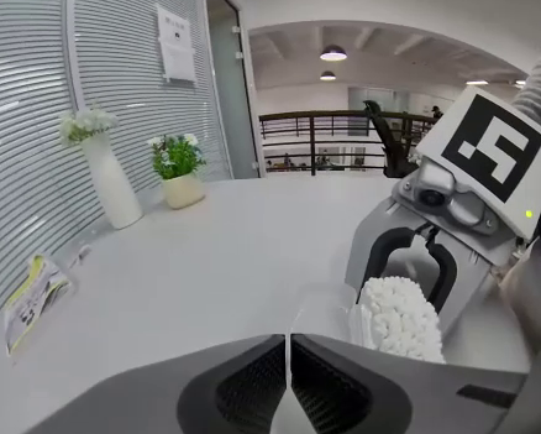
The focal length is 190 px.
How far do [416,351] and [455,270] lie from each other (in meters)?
0.074

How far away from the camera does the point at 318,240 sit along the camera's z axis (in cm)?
27.2

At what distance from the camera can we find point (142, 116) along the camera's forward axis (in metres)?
0.789

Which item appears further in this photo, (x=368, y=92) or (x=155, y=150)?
(x=368, y=92)

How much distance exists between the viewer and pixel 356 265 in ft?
0.479

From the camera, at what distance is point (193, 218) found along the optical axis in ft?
1.333

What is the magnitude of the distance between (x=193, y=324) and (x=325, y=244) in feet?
0.664

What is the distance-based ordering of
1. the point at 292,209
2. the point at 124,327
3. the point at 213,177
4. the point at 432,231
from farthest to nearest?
the point at 213,177, the point at 292,209, the point at 124,327, the point at 432,231

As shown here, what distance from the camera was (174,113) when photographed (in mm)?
1020

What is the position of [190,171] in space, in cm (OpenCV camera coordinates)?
(-20.6, -12.0, 46.5)

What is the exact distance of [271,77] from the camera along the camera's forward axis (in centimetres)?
380.7

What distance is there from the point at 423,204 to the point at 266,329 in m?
0.174

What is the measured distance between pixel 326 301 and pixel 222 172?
64.91 inches

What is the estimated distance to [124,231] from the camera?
41.3 cm

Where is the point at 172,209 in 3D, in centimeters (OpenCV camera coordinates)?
(-26.8, -2.4, 48.3)

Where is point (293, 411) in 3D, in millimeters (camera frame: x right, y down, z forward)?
(14, 141, 92)

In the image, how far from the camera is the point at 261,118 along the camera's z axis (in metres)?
2.853

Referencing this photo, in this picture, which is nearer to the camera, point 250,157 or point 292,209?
point 292,209

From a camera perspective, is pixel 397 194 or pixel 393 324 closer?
pixel 393 324

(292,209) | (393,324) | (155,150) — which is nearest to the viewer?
(393,324)

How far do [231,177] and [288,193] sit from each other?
148.7cm

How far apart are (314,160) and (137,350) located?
2.920m

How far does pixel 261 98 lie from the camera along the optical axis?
158.65 inches
